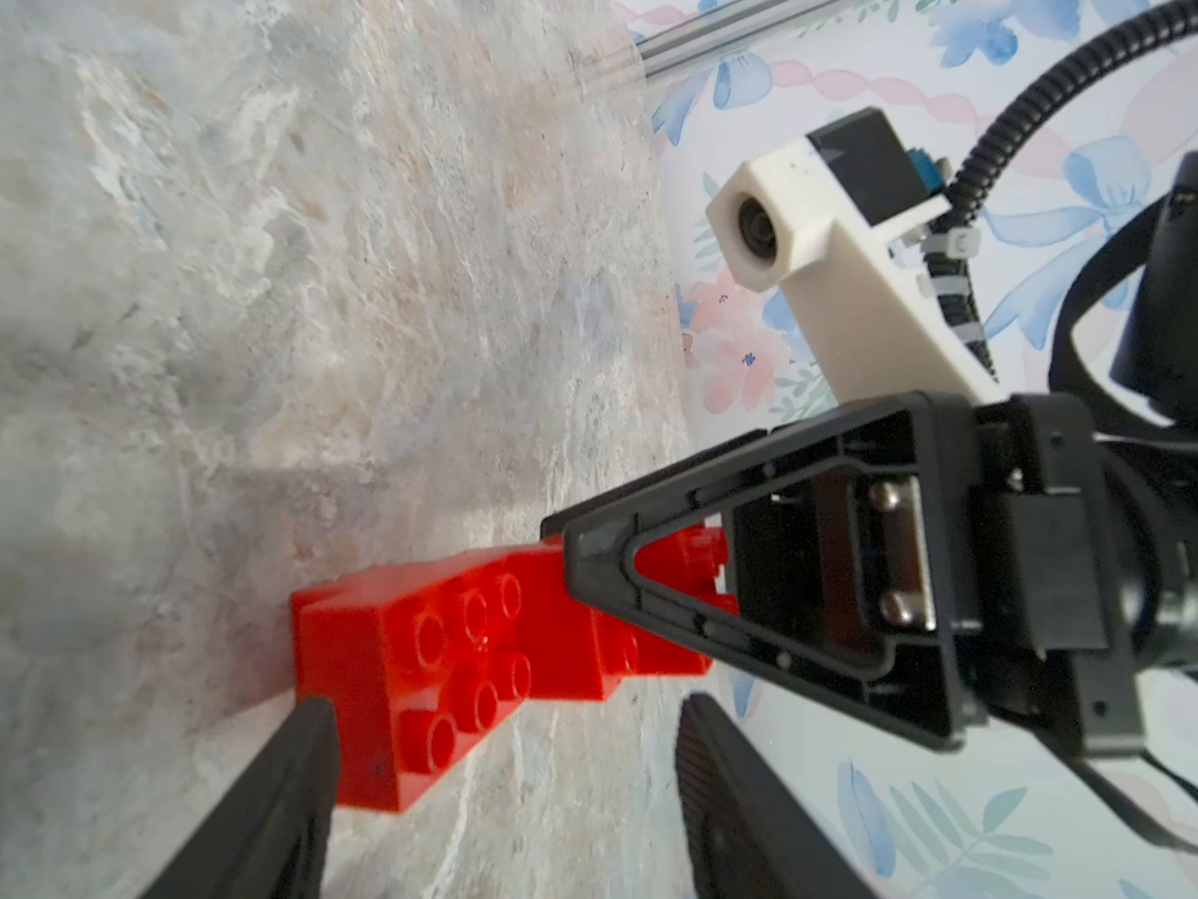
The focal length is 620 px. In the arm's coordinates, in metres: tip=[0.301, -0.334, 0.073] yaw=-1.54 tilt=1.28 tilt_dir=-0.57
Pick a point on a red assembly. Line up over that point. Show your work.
Red assembly: at (427, 646)
Going straight down, the gripper lands at: (395, 714)
Gap right in the image ≈ 0.006 m
Gap up in the image ≈ 0.010 m
Image right, in the arm's axes = (cos(yaw), sin(yaw)) = (cos(-1.54), sin(-1.54)) = (0.031, -1.000)
Image up, in the arm's axes = (-sin(yaw), cos(yaw)) = (1.000, 0.031)
Move = gap right × image right + gap up × image up = 0.006 × (0.031, -1.000) + 0.010 × (1.000, 0.031) = (0.010, -0.006) m
Target = tip + move = (0.301, -0.334) + (0.010, -0.006) = (0.311, -0.340) m
Distance to move = √(0.010² + (-0.006)²) = 0.012 m
Already lined up (within 0.02 m)? 0.012 < 0.02, so yes
